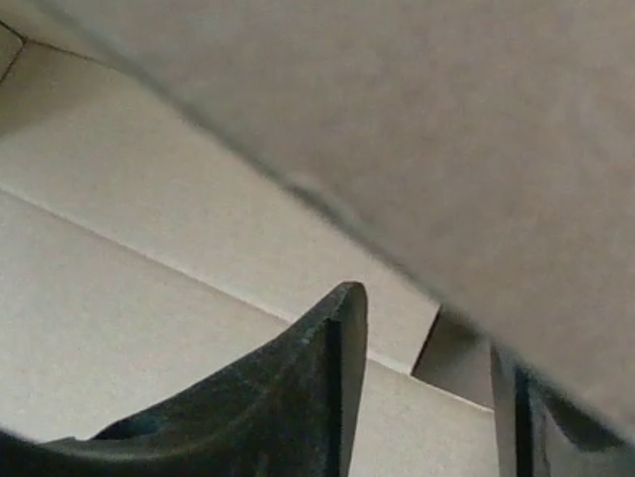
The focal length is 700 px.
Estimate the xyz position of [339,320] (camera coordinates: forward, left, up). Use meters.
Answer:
(0.129, -0.004, -0.015)

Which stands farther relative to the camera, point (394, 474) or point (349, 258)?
point (349, 258)

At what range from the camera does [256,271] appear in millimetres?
226

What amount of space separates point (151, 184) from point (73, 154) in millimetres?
39

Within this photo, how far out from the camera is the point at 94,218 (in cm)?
26.2

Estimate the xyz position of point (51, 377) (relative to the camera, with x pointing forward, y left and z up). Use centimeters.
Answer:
(24.7, 8.4, -4.4)

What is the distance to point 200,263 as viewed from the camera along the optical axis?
0.773 feet

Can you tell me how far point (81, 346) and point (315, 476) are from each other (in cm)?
15.3

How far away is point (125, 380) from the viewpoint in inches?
9.19

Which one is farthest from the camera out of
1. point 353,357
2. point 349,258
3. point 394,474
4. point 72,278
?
point 72,278

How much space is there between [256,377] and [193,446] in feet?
0.095

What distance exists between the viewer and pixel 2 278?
0.892 feet

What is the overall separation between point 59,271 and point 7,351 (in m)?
0.031

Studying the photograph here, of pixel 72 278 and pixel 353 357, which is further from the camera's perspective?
pixel 72 278

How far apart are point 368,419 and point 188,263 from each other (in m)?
0.082

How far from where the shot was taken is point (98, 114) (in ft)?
0.917

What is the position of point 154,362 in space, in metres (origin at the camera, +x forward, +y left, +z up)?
(0.231, 0.048, -0.038)

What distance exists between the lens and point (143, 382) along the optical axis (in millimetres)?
230

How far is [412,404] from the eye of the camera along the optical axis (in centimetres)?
18.8

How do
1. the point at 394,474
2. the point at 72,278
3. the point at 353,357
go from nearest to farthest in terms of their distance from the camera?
the point at 353,357
the point at 394,474
the point at 72,278

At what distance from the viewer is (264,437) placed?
8.4cm
